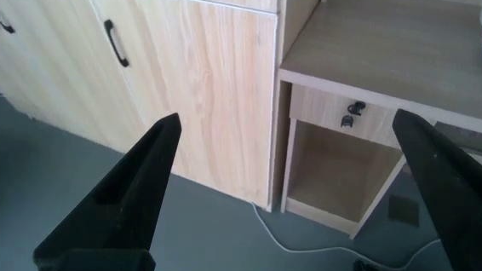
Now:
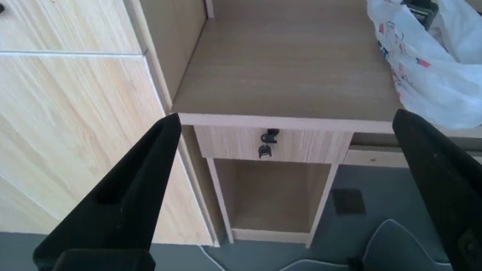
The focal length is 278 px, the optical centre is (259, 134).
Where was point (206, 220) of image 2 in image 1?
[269, 179]
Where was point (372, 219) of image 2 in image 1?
[424, 234]
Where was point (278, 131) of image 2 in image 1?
[364, 106]
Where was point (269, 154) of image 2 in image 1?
[350, 125]
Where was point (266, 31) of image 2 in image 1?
[371, 21]
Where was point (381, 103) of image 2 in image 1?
[471, 101]
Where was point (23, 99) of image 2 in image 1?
[174, 35]
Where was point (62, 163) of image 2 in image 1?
[177, 95]
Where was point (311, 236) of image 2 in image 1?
[358, 227]
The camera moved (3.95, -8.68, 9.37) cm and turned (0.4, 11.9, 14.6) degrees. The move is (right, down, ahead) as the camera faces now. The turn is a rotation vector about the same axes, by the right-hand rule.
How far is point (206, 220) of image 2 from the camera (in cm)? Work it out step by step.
In image 1: (269, 179)
Lens distortion: small
Without the rotation = (269, 179) rotated by (-0.4, -11.9, -14.6) degrees = (223, 185)
Parallax in y = 185 - 220 = -35 px
Pixels from centre = 185 - 134 = 51 px
Depth = (focal length * move down - pixels from centre * move ahead) / parallax = (278 * (-8.68) - 51 * 9.37) / (-35) = (-2413.04 - 477.87) / (-35) = -2890.91 / (-35) = 82.6 cm
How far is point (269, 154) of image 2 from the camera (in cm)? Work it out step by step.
In image 1: (350, 125)
Lens distortion: small
Without the rotation = (350, 125) rotated by (-0.4, -11.9, -14.6) degrees = (285, 113)
Parallax in y = 113 - 154 = -41 px
Pixels from centre = 113 - 134 = -21 px
Depth = (focal length * move down - pixels from centre * move ahead) / parallax = (278 * (-8.68) - (-21) * 9.37) / (-41) = (-2413.04 - (-196.77)) / (-41) = -2216.27 / (-41) = 54.1 cm
